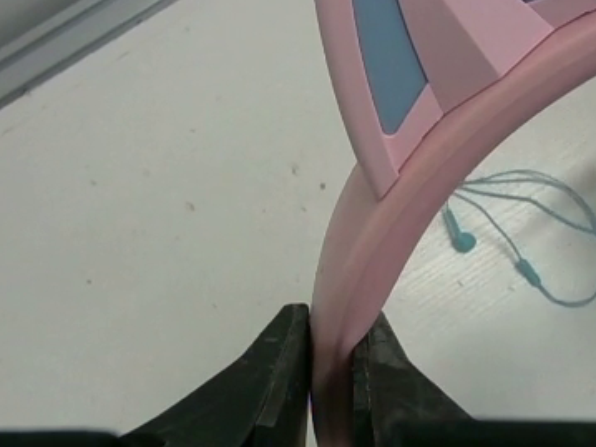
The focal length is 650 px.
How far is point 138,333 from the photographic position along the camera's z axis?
51.3 centimetres

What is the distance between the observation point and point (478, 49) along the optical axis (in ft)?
0.320

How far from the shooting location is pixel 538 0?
0.095m

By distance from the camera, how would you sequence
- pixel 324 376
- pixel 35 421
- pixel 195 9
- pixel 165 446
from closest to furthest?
1. pixel 165 446
2. pixel 324 376
3. pixel 35 421
4. pixel 195 9

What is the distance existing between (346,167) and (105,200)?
19.5cm

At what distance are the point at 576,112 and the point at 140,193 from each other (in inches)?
14.43

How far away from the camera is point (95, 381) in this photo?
1.664 ft

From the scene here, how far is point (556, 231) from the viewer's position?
1.676 feet

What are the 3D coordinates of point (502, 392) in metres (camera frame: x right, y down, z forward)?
(0.158, 0.131, 0.488)

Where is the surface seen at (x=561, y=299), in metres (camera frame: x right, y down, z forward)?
(0.210, 0.060, 0.500)

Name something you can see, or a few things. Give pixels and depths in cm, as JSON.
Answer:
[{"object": "pink headband", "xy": [377, 216], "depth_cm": 11.0}, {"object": "headphones", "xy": [377, 173], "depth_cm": 10.8}]

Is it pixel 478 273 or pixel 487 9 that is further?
pixel 478 273

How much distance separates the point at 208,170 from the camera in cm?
53.7

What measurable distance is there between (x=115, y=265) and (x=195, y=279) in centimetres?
6.4

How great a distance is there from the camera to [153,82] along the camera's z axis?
0.557 m

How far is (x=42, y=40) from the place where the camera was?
0.588 m

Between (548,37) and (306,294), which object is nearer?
(548,37)

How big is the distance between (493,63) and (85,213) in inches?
18.94
